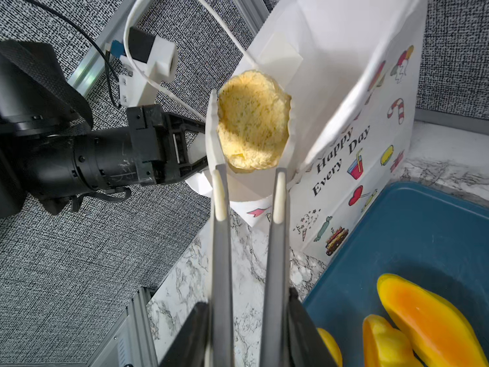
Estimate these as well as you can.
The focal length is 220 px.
(1) Determine if the end effector, advanced 200 millimeters along its pointing direction, would still be short of the pale crumbly bun. Write 1 for yes and 0 for no.
Solution: 0
(2) I need to point straight at the pale crumbly bun. How much left/right, how much up/down? I need it in mm.
Solution: 5 millimeters to the right and 59 millimeters up
